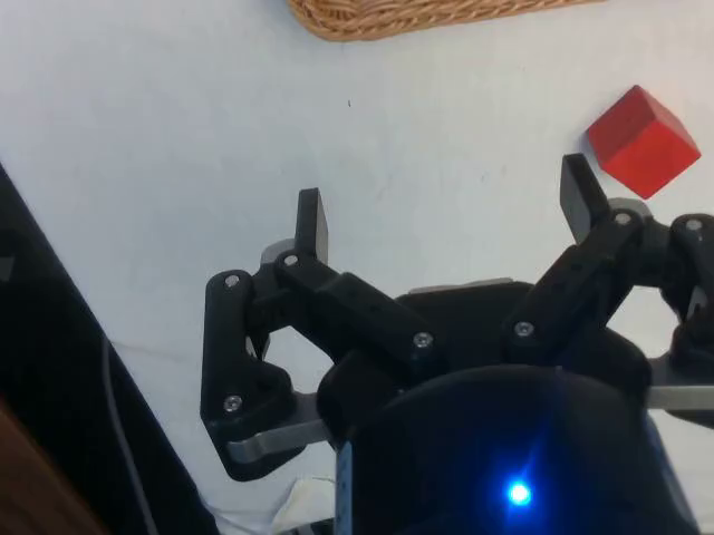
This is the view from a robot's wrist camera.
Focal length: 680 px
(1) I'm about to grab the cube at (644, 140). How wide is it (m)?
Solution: 0.063 meters
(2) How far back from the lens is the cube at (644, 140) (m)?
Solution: 0.459 meters
